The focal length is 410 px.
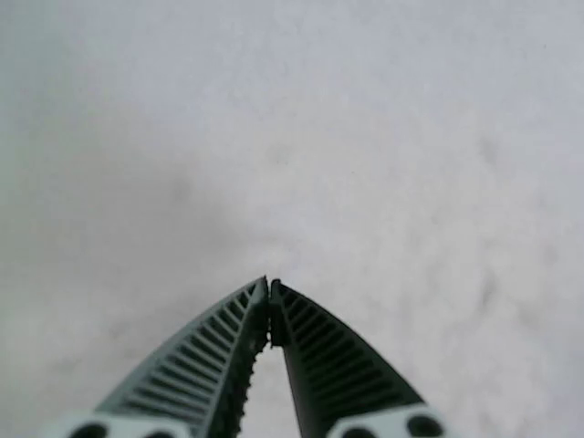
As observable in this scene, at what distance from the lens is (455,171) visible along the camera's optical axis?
156 mm

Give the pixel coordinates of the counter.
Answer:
(366,137)

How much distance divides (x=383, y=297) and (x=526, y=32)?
0.376ft

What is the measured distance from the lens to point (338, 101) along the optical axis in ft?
0.50

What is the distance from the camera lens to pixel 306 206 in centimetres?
15.3

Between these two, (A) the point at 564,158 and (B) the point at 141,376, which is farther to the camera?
(A) the point at 564,158

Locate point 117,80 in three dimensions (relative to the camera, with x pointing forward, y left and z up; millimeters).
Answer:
(149, 63, 49)

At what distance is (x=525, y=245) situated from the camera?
0.16m

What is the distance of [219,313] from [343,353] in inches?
1.35

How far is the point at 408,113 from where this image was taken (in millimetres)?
155

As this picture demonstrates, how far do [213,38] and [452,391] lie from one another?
15.9 centimetres

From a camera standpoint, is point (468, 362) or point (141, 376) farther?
point (468, 362)

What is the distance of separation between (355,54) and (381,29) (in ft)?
0.04

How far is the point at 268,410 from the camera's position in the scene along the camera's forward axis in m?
0.15

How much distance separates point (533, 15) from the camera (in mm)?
157

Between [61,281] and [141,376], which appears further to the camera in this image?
[61,281]

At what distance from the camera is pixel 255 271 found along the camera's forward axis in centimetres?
15.3

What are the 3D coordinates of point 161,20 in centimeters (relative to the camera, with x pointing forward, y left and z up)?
(15.0, 4.7, 7.1)
